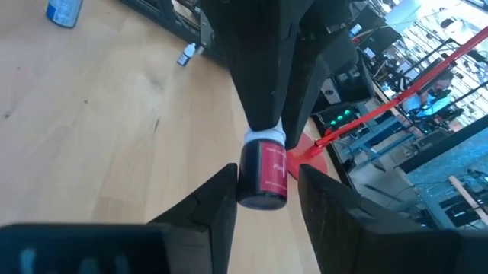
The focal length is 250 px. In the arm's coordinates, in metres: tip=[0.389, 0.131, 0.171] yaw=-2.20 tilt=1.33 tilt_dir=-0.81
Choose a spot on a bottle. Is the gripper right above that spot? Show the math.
Bottle: pixel (66, 17)
Spot straight below the gripper: (267, 178)
Error right in the picture: about -0.206 m
Error up in the picture: about 0.286 m
Picture right, in the arm's axes = (cos(yaw), sin(yaw)) = (cos(-2.20), sin(-2.20)) = (-0.589, -0.808)
Picture up, in the arm's axes = (-sin(yaw), cos(yaw)) = (0.808, -0.589)
Move = error right * picture right + error up * picture up = -0.206 * (-0.589, -0.808) + 0.286 * (0.808, -0.589) = (0.352, -0.002) m
New position = tip + move = (0.389, 0.131) + (0.352, -0.002) = (0.741, 0.129) m
Length of the move = sqrt(0.352^2 + (-0.002)^2) = 0.352 m
Lined up (within 0.02 m)? 0.352 >= 0.02, so no
